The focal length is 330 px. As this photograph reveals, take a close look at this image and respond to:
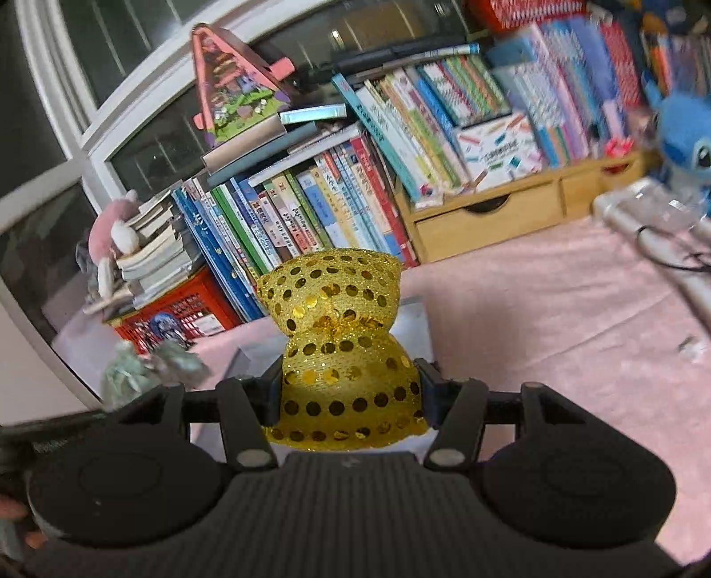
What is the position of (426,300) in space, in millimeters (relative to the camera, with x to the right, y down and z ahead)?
(103, 25, 448)

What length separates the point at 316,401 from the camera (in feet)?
0.346

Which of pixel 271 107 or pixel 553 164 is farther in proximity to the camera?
pixel 271 107

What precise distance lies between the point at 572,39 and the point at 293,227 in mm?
574

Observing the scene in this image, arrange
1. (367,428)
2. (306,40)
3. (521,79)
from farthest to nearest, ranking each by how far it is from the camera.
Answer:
(306,40)
(521,79)
(367,428)

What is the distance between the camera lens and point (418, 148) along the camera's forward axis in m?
0.491

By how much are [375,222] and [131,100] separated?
669 millimetres

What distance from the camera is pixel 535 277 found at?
0.382 m

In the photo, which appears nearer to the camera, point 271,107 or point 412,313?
point 412,313

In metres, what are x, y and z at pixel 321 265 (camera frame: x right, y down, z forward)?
(-0.013, -0.008, 0.142)

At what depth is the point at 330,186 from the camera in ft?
1.696

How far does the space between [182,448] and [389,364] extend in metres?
0.077

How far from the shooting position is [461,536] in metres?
0.036

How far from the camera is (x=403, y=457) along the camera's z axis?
0.057m

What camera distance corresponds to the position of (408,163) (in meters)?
0.497

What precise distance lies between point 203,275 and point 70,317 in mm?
411

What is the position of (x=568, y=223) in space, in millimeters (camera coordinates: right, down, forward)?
(338, -92, 432)

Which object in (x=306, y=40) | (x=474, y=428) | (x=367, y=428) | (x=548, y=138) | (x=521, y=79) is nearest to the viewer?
(x=474, y=428)

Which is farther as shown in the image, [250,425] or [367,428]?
[367,428]

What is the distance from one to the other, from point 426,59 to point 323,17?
282 millimetres

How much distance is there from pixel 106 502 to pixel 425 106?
541 mm

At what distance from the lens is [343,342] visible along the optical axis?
0.397ft

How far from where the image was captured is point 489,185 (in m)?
0.449
